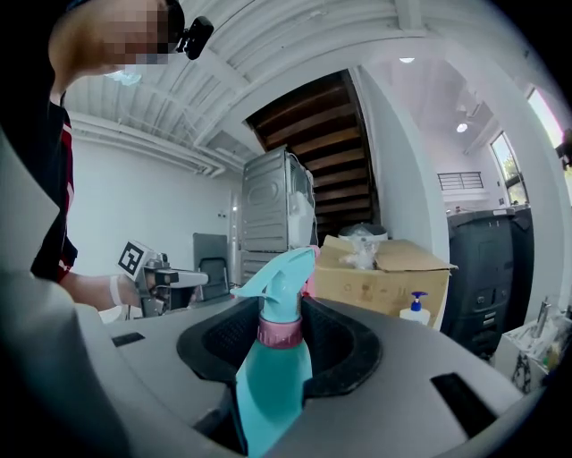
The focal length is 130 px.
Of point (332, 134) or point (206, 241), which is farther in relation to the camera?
point (206, 241)

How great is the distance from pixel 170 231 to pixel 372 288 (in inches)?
96.78

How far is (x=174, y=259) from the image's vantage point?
169.5 cm

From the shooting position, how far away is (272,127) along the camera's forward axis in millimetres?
1506

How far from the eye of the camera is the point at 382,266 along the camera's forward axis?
40.7 centimetres

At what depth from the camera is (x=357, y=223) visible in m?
2.228

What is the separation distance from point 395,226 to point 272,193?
1.241 meters

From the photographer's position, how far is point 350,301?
0.426 meters

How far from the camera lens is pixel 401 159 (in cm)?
68.6

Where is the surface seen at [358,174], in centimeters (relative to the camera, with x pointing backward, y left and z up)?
(-166.9, -100.0, 74.7)

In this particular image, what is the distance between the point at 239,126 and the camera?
139.2cm

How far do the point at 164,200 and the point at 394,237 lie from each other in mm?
3113

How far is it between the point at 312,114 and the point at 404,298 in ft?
6.134

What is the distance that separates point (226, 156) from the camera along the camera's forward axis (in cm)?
190.3

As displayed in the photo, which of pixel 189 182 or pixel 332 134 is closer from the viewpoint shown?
pixel 332 134

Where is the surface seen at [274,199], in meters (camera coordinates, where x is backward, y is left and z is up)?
(-1.000, 0.089, 0.217)

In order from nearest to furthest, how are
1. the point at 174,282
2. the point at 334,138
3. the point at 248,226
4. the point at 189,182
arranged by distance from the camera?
the point at 174,282, the point at 248,226, the point at 334,138, the point at 189,182
